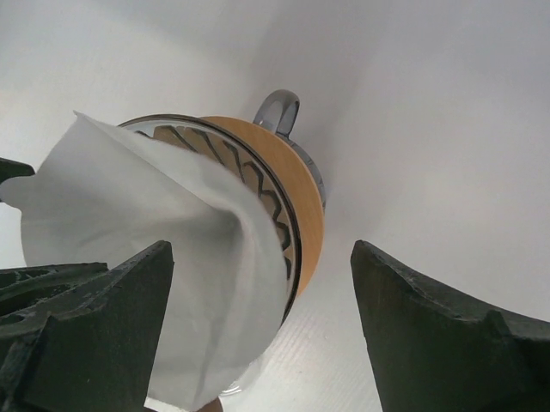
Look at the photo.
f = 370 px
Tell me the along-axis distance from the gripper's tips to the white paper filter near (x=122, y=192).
1.8 centimeters.
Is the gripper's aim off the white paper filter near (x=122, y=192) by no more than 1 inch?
Nope.
